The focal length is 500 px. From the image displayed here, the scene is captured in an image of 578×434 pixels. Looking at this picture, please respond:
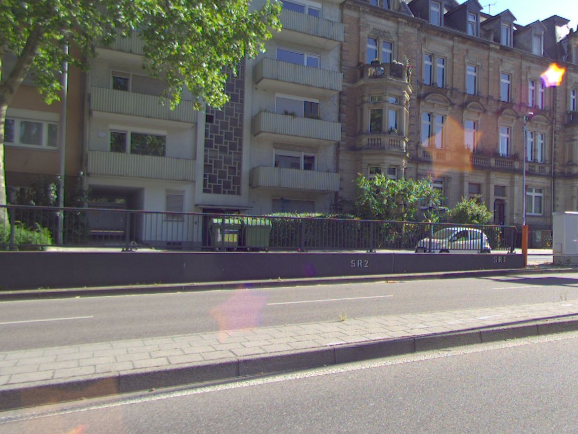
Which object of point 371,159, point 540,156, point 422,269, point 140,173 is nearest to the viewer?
point 422,269

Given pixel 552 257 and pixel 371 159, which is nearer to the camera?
pixel 552 257

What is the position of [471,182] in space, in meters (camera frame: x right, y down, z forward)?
(13.43, -2.51, 35.30)

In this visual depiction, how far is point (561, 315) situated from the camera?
6.46m

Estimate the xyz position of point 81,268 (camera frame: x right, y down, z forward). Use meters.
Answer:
(-4.83, 1.17, 12.73)

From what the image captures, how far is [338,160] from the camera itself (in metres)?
29.6

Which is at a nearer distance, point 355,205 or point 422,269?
point 422,269

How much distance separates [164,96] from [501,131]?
2380 cm

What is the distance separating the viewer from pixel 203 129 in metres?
27.4

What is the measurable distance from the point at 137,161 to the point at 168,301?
1567 centimetres

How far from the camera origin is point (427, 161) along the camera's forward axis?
32.2 meters

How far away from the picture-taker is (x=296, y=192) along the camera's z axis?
29.0 m

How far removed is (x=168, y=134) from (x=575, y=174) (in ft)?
97.2

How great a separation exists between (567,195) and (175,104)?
2954 cm

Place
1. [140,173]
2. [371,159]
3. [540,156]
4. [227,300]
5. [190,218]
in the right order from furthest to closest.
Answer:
[540,156], [371,159], [190,218], [140,173], [227,300]

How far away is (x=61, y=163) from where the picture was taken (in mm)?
24889

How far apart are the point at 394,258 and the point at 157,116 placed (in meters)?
14.6

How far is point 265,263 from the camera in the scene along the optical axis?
1436cm

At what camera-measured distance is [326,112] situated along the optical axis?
29.7 m

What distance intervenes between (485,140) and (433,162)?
5178 mm

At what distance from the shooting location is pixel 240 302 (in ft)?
32.0

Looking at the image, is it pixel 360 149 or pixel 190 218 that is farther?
pixel 360 149

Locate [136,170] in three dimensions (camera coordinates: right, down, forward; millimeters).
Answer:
(-6945, -2087, 24669)
